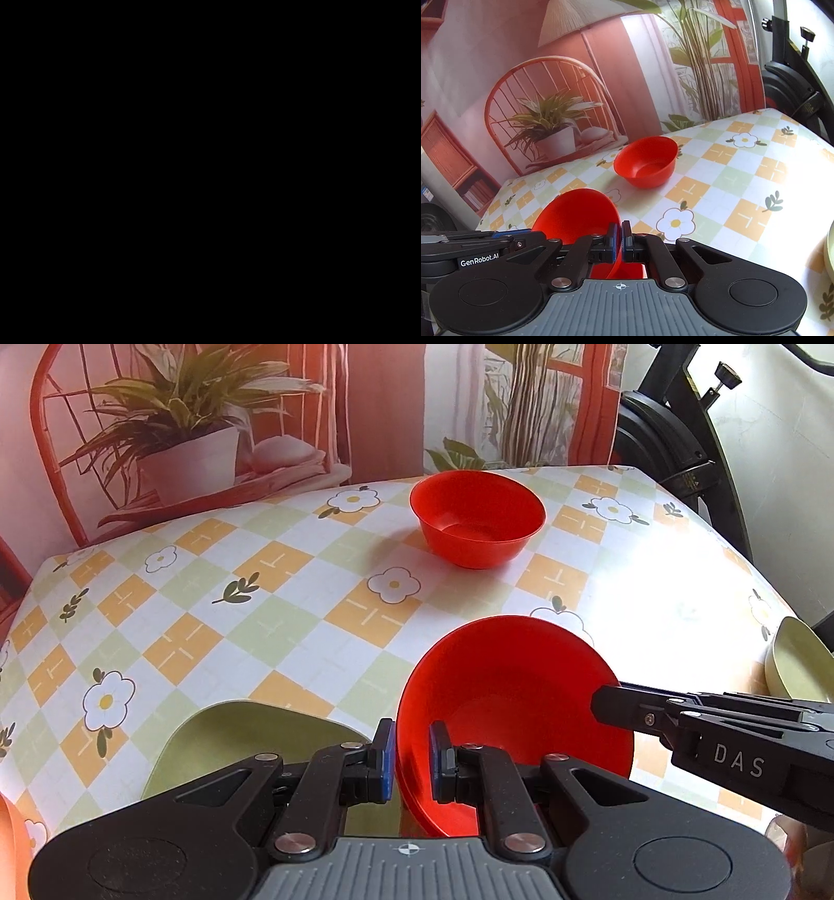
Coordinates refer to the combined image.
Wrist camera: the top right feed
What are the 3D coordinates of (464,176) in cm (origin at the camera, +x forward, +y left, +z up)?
(60.7, 63.5, 1.6)

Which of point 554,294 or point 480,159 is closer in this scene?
point 554,294

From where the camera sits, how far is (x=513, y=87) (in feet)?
1.473

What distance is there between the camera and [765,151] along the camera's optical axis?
0.928ft

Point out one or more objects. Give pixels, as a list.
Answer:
- pale plate (830, 247)

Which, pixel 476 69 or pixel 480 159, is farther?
pixel 480 159

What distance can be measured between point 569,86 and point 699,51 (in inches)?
15.23

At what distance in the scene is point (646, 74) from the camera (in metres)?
0.479

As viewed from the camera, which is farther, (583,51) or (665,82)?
(665,82)

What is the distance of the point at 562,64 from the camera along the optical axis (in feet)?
1.430

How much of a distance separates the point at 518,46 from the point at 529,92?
14.7 cm

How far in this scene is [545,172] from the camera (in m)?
0.562

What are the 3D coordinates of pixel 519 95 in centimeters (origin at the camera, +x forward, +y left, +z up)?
(47.1, 28.9, 24.8)

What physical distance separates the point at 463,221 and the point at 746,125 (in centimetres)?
178.2

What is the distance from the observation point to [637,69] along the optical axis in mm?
467

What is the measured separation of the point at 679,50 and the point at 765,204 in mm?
453

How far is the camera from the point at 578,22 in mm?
363

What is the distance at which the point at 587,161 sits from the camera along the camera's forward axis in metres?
0.506
